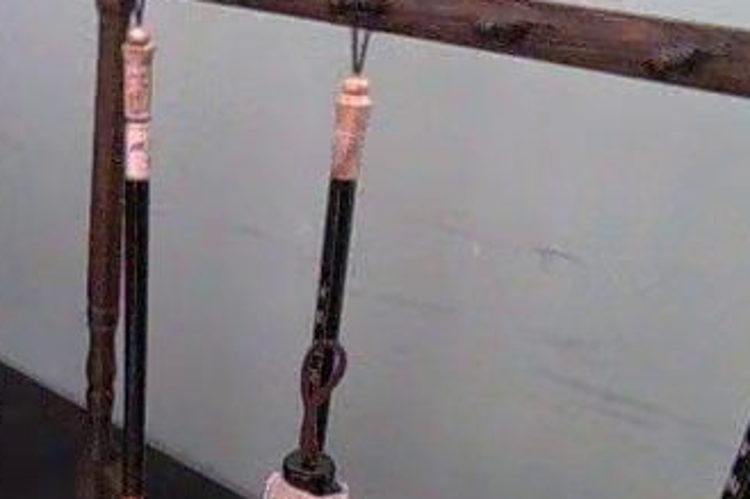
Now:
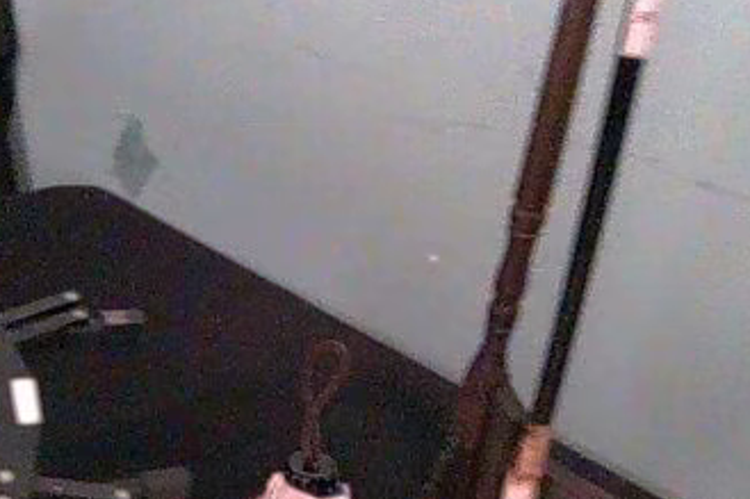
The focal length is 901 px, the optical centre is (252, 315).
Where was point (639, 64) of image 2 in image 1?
[141, 183]
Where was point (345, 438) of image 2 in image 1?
out of view
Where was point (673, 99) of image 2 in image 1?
[288, 190]
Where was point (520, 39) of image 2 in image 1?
[170, 137]
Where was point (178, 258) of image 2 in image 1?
out of view
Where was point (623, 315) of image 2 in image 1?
[279, 381]
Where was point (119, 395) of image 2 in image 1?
out of view
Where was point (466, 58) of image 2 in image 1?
hidden
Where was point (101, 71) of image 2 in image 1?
out of view
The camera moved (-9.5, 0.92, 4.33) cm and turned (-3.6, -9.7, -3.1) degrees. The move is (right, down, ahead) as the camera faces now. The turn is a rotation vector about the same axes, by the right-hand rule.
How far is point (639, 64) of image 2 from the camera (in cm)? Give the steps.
Match in image 1: (141, 183)
Lens distortion: small
Corrected for the turn = (141, 183) rotated by (3.6, 9.7, 3.1) degrees = (303, 124)
Disparity in x = 303 - 639 = -336 px
Pixels from centre = 303 - 252 = 51 px
Depth = (focal length * move right - pixels from centre * move ahead) / disparity = (901 * (-9.5) - 51 * 4.33) / (-336) = (-8559.5 - 220.83) / (-336) = -8780.33 / (-336) = 26.1 cm
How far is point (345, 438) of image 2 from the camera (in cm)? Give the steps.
Match in image 1: out of view, so can't triangulate
Estimated depth ~ 53.2 cm
